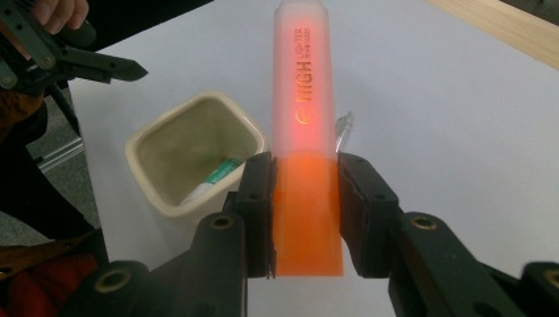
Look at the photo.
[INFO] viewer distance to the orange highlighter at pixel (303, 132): 3.5 inches.
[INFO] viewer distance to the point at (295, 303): 9.1 inches.
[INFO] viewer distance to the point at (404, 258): 2.5 inches.
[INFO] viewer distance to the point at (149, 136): 8.0 inches.
